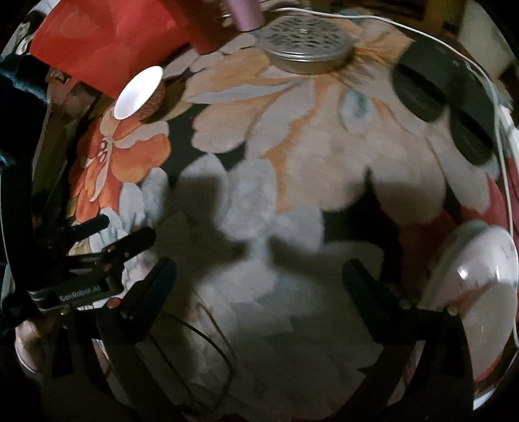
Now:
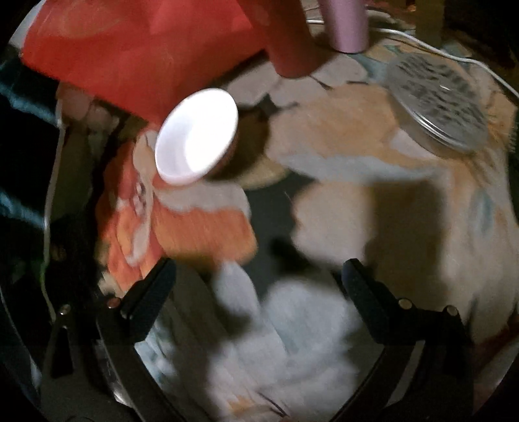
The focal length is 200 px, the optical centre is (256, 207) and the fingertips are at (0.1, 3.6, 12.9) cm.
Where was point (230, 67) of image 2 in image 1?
[167, 54]
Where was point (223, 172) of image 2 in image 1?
[156, 115]
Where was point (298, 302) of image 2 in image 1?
[195, 179]
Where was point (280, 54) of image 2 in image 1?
[196, 41]
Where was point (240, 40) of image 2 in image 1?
[171, 36]
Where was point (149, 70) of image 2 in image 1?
[113, 60]
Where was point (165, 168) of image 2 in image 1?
[120, 118]
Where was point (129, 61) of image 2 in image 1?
[101, 55]
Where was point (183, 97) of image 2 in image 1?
[133, 76]
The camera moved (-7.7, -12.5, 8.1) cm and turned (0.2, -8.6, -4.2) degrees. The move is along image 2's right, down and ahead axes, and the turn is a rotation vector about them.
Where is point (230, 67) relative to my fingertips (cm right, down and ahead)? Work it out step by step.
In image 1: (167, 54)
Lens distortion: too large to triangulate
Depth by eye ~ 23.6 cm
Right of the camera ~ -3.7 cm
Down from the camera ~ -20.2 cm
Offset = (right, down, depth) - fingertips = (-3.7, -20.2, 23.6) - (0.1, 3.6, 12.9) = (-3.8, -23.8, 10.7) cm
Between the fingers? no
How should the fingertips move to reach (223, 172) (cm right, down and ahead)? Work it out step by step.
In image 1: (156, 115)
Lens distortion: too large to triangulate
Depth by eye ~ 22.7 cm
Right of the camera = (x - centre x) * depth / focal length = (223 - 256) * 22.7 / 200 = -3.7 cm
Down from the camera = (y - centre y) * depth / focal length = (172 - 207) * 22.7 / 200 = -4.0 cm
Offset = (right, down, depth) - fingertips = (-3.7, -4.0, 22.7) - (0.1, 3.6, 12.9) = (-3.8, -7.6, 9.8) cm
Between the fingers? no
